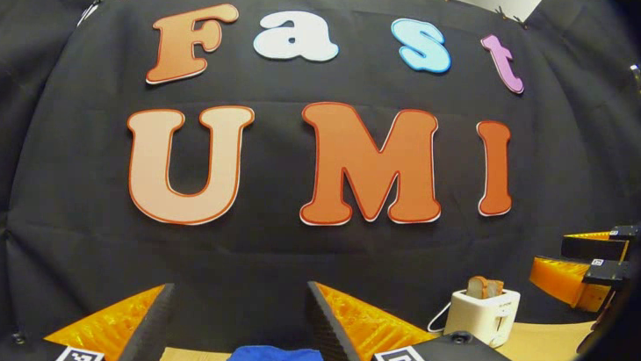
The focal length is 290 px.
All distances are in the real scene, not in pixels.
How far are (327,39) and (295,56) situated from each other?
12.5 cm

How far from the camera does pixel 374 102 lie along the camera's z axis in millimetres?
719

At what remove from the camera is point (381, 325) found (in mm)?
112

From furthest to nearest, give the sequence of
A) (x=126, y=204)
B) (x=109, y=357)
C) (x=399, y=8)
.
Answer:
(x=399, y=8) → (x=126, y=204) → (x=109, y=357)

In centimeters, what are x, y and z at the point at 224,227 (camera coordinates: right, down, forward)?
(-21.8, 12.6, 61.9)

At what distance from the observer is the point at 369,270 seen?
2.097ft

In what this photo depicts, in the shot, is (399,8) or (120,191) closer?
(120,191)

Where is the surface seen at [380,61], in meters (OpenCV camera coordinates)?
(0.198, -0.382, 0.750)

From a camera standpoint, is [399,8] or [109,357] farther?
[399,8]

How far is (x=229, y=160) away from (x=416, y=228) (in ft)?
1.629

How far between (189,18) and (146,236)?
2.535 feet

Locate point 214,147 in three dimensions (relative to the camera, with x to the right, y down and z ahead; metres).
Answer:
(-0.250, -0.091, 0.632)

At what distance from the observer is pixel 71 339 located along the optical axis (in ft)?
0.198

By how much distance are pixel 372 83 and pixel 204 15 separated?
576 millimetres

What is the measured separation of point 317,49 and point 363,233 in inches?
22.71

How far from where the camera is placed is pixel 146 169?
583 mm

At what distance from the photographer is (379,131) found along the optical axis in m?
0.698

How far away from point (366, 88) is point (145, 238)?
2.356ft

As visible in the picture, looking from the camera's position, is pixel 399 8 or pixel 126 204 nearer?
pixel 126 204

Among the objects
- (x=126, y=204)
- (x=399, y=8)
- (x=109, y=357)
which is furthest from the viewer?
(x=399, y=8)

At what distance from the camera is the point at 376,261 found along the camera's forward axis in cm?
64.6

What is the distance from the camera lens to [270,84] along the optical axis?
695 millimetres

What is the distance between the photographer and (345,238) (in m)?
0.650
